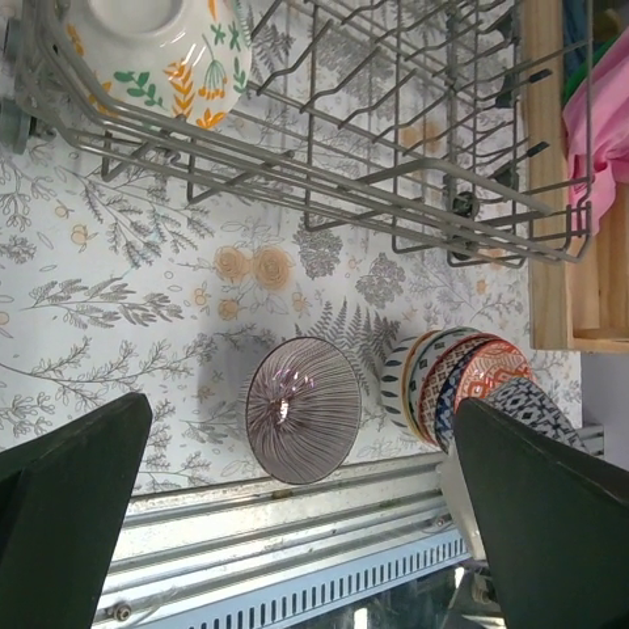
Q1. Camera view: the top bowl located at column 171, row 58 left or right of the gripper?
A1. left

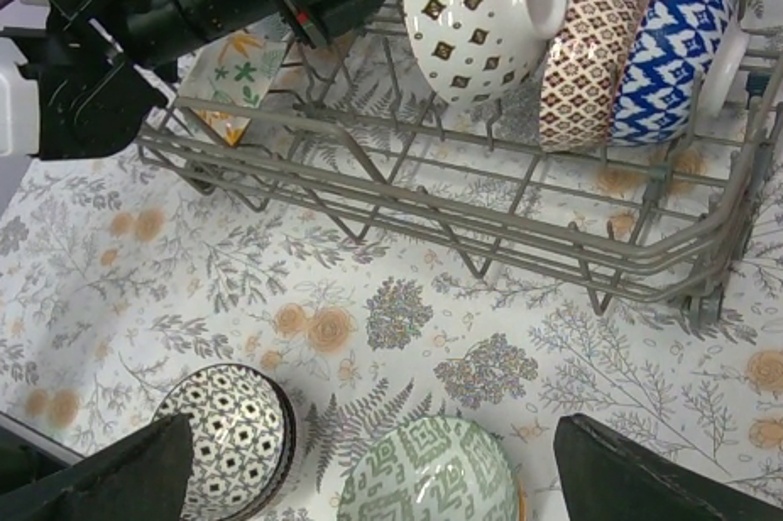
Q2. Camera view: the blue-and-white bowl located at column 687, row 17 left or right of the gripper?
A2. right

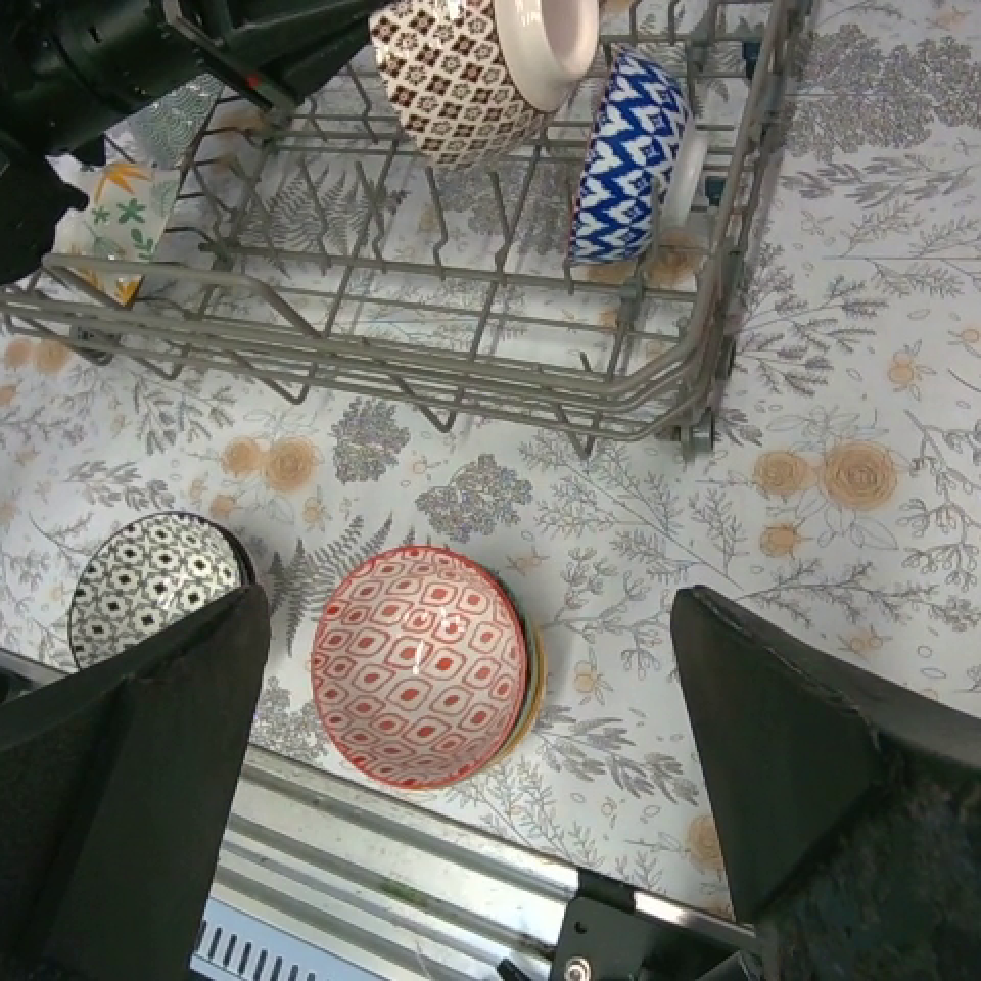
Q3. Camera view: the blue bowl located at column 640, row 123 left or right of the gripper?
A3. right

